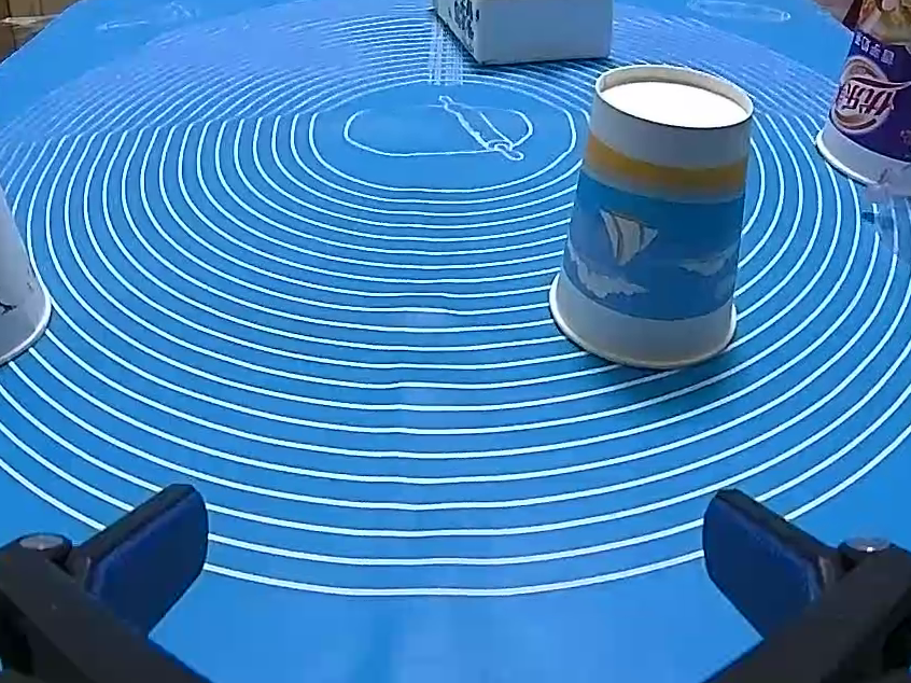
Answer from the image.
Toward the blue sailboat cup seen at (x=653, y=235), the tissue box seen at (x=523, y=7) must move in the image in this vertical direction: down.
Horizontal move in the image needed to bring the tall purple cup seen at (x=902, y=68) to the blue sailboat cup seen at (x=653, y=235): left.
In the image, the tissue box seen at (x=523, y=7) is, relative to the tall purple cup seen at (x=902, y=68), on the left.
versus the blue sailboat cup seen at (x=653, y=235), the tissue box seen at (x=523, y=7) in camera depth: farther
Sliding the blue sailboat cup seen at (x=653, y=235) over to the tall purple cup seen at (x=902, y=68) would move it in the image in this vertical direction: up.
